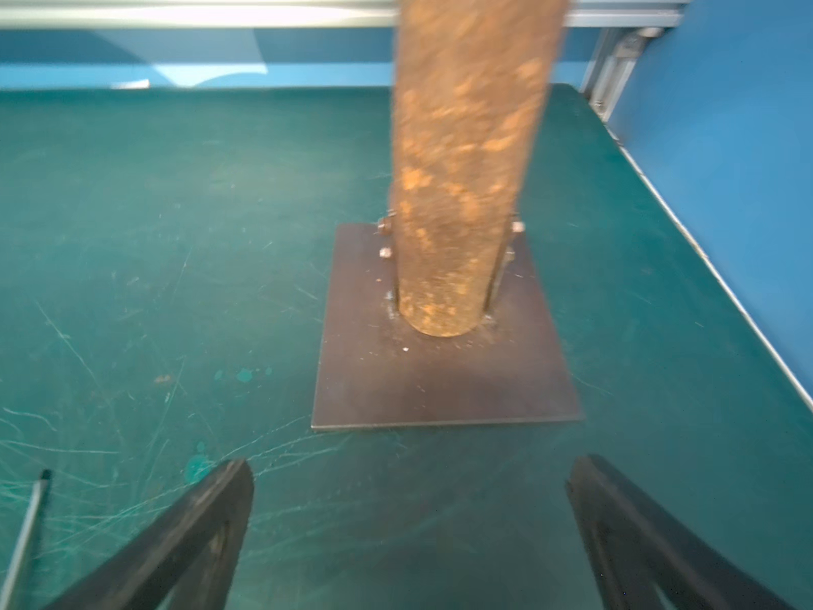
how much do i slide the jaws over and up or down so they're lined up on the brown trunk at pixel [465, 184]
Reply in plain English.
Translate 0.016 meters right and 0.063 meters up.

Which way to the square plate at pixel [443, 380] from the tool tip, left or right? Reply in plain English.
I'd say right.

how far forward must the claw go to be level with the square plate at pixel [443, 380]
Reply in plain English.
Around 0.092 meters to go.

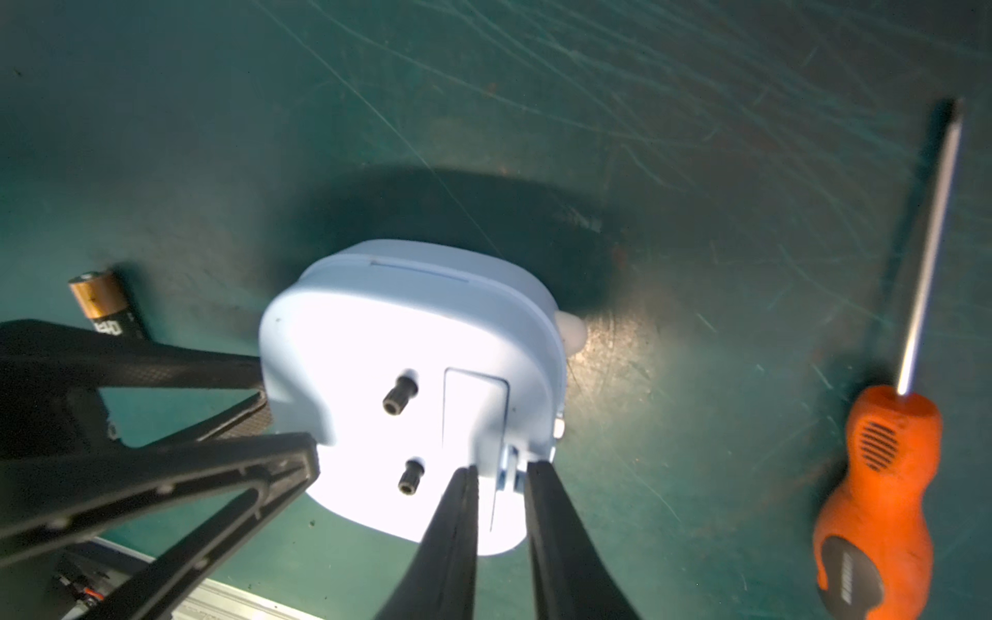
how much do i slide the jaws over and up or down so they're lined up on the alarm
Reply in plain English.
Translate 0.028 meters left and 0.036 meters up.

Which way to the battery from the tool tip, left or right? Reply in plain English.
I'd say left.

how far forward must the claw go to be level with the alarm
Reply in plain English.
Around 0.013 meters to go.

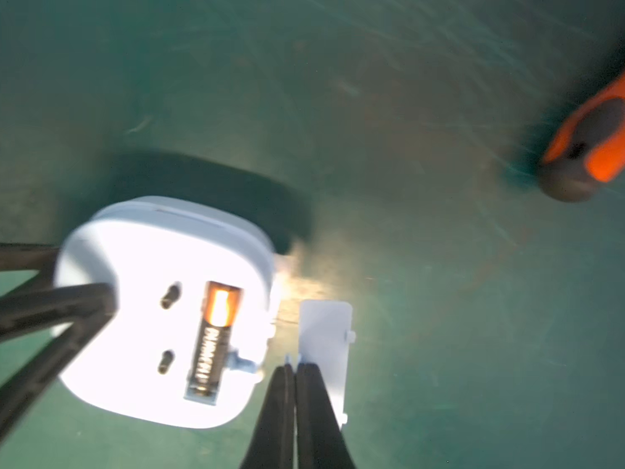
how much do i slide the jaws over and up or down so they're lined up on the cover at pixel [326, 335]
Reply in plain English.
Translate 0.009 meters right and 0.015 meters up.

Which way to the battery from the tool tip, left or right? Reply in plain English.
I'd say left.

how far forward must the claw go to be level with the cover
Reply in plain English.
Around 0.007 meters to go.

